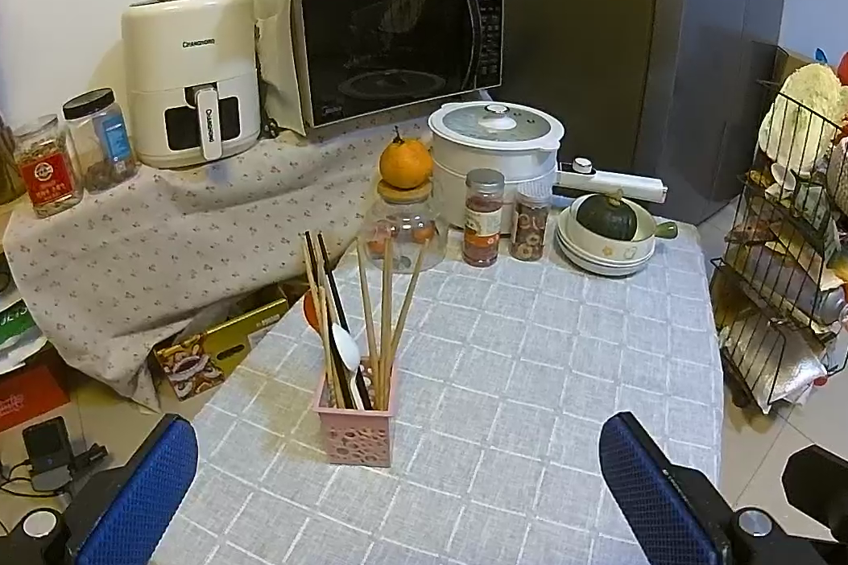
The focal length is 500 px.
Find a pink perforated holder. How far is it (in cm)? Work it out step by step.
Location: (359, 421)
Edge pixels: (316, 412), (393, 418)
Apparent size = √((393 − 316)² + (418 − 412)²) = 77 px
Actual size ≈ 7.3 cm
Depth = focal length × actual size ÷ apparent size = 500 × 7.3 ÷ 77 = 47.4 cm
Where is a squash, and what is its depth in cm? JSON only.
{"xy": [606, 219], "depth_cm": 72.4}
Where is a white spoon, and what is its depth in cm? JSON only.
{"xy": [345, 350], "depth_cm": 47.0}
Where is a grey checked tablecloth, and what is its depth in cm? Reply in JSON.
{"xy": [482, 481], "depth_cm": 49.4}
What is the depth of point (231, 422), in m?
0.556
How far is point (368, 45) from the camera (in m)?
0.786
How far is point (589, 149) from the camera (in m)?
1.092
